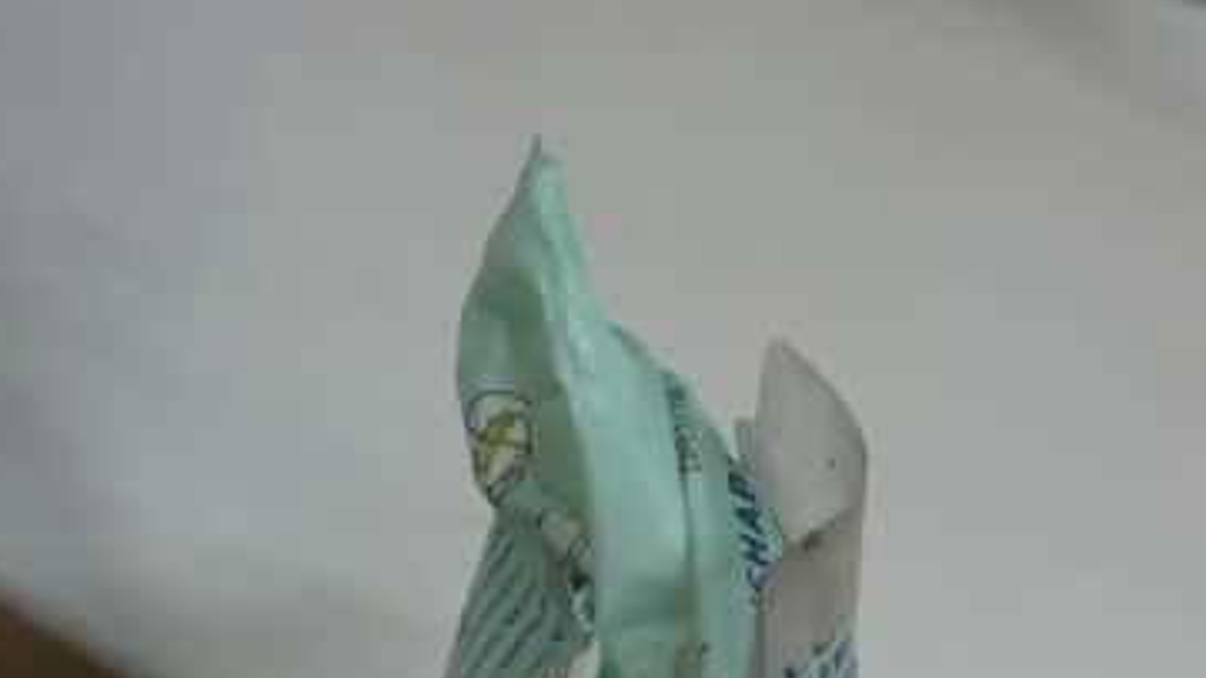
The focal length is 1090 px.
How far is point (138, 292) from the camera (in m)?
0.42
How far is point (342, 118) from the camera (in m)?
0.38
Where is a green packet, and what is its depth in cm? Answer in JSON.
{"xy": [646, 676], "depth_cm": 8.5}
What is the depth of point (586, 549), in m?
0.09
